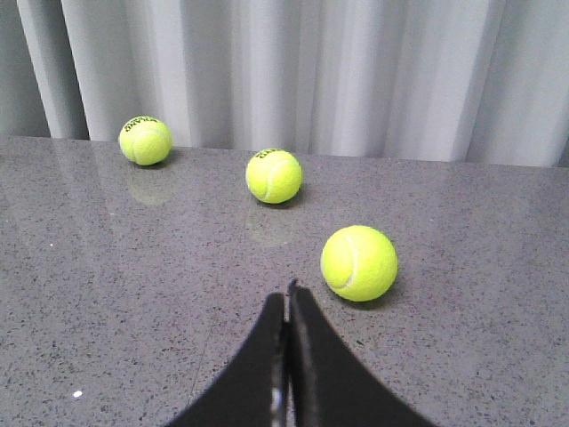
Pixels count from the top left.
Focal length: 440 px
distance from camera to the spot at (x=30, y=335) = 35.4cm
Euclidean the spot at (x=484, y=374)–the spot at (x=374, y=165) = 36.0cm
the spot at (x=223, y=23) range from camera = 61.4cm
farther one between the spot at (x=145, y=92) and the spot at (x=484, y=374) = The spot at (x=145, y=92)
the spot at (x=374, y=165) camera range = 64.3cm
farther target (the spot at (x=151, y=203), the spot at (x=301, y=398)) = The spot at (x=151, y=203)
